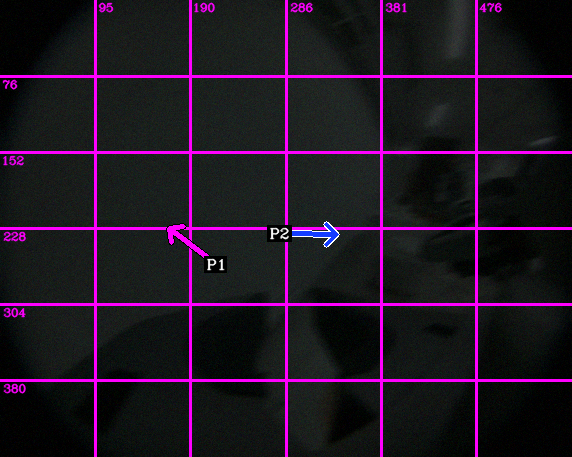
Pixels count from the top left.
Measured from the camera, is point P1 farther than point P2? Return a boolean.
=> False
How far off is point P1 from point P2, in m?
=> The estimated distance from point P1 to point P2 is 1.075 m.
